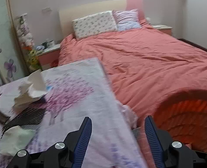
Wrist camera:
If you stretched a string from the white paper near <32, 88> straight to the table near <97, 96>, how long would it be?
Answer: 16.3 cm
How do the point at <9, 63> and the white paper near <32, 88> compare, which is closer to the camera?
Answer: the white paper near <32, 88>
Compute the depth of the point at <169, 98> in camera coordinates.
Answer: 27.3 cm
